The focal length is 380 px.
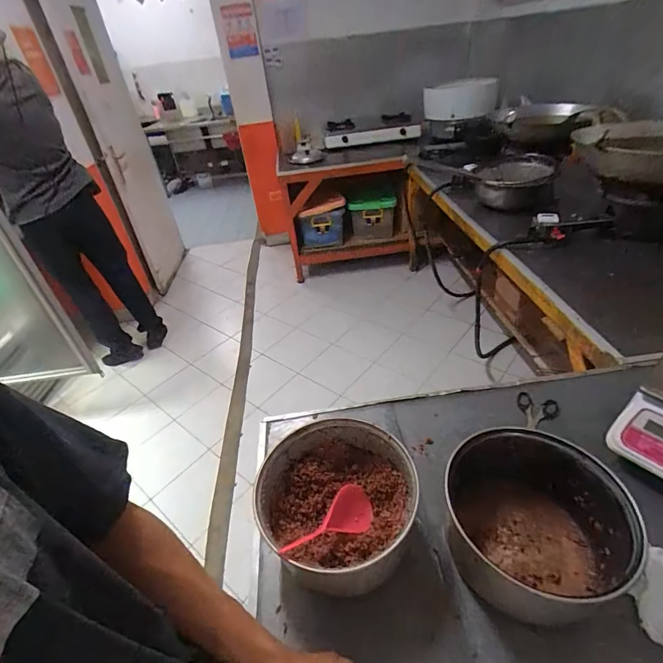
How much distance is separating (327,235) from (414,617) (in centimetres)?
246.3

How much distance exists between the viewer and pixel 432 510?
0.635m

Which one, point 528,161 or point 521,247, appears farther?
point 528,161

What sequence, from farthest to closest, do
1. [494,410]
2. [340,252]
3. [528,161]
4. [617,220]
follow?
[340,252], [528,161], [617,220], [494,410]

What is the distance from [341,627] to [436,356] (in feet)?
5.351

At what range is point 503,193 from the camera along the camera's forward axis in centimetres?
149.9

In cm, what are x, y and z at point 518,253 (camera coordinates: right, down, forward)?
(66.3, -27.5, 135.2)

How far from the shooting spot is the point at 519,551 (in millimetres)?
567

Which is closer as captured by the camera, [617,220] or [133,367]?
[617,220]

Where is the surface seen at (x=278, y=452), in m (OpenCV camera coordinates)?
(-0.084, 0.193, 0.610)

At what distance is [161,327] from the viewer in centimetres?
253.6

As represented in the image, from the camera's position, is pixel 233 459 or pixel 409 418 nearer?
pixel 409 418

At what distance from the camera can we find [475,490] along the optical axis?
0.629 meters

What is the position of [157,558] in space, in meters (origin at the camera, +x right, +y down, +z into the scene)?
(-0.180, 0.235, 0.395)

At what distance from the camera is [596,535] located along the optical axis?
545mm

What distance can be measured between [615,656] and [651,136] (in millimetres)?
1550

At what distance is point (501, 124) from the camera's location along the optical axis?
1658 mm

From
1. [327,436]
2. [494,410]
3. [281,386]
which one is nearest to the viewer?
[327,436]

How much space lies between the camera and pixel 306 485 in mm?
625

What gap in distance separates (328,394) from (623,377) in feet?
4.506

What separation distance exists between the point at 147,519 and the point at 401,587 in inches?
14.48

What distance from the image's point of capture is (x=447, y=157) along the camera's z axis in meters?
2.229

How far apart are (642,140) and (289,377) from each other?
5.789 feet
